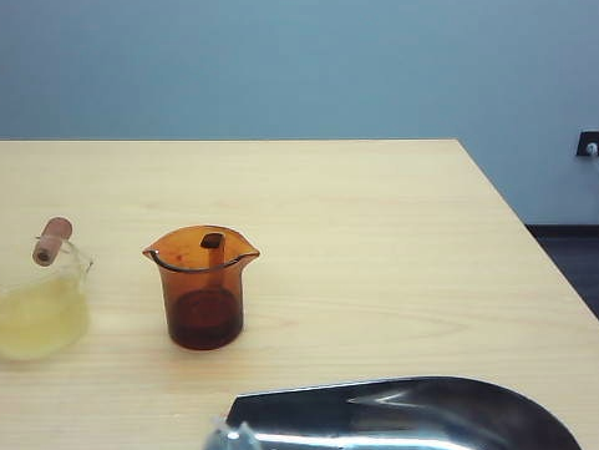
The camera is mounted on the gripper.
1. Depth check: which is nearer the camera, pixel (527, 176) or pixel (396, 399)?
pixel (396, 399)
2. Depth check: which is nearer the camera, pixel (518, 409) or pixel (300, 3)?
pixel (518, 409)
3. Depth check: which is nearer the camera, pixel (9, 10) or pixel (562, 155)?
pixel (9, 10)
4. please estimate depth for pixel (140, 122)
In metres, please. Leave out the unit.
1.83
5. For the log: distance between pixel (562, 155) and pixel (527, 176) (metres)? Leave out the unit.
0.13
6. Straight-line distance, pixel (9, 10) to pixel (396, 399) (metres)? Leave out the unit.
1.77
